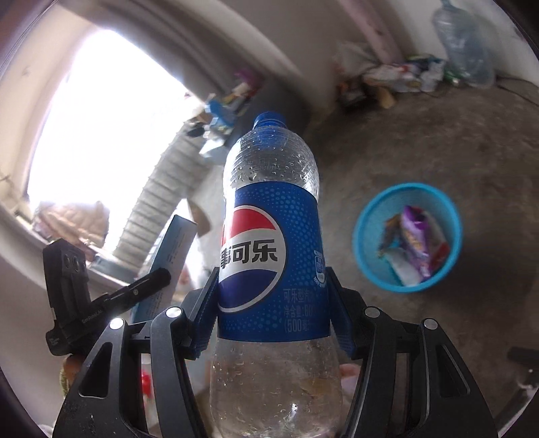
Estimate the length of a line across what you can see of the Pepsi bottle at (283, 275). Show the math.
Real size ≈ 5.3 cm
Edges: (219, 275), (324, 275)
Apparent size = 324 - 219 = 105 px
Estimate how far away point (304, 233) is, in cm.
10.3
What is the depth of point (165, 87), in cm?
166.9
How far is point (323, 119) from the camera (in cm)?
111.6
